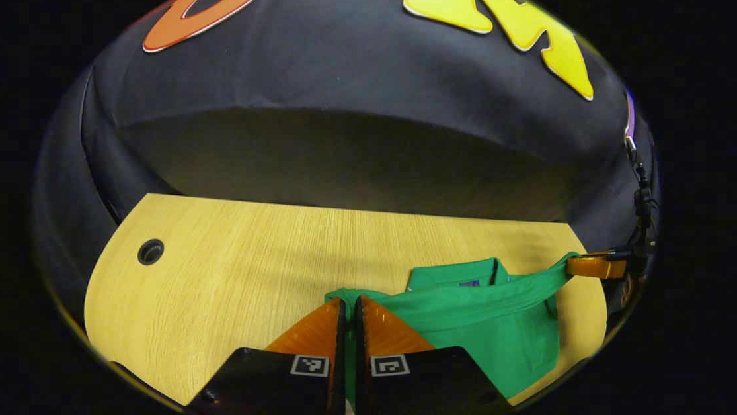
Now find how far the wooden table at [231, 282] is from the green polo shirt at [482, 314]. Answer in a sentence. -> Going straight from the green polo shirt at [482, 314] to the wooden table at [231, 282] covers 31.0 centimetres.
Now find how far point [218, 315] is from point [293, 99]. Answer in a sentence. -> Going straight from point [293, 99] to point [218, 315] covers 28.9 centimetres.
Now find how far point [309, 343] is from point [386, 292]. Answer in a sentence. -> Going straight from point [386, 292] to point [309, 343] covers 16.5 centimetres.
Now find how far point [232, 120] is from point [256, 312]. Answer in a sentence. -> Going straight from point [256, 312] to point [232, 120] covers 25.6 centimetres.
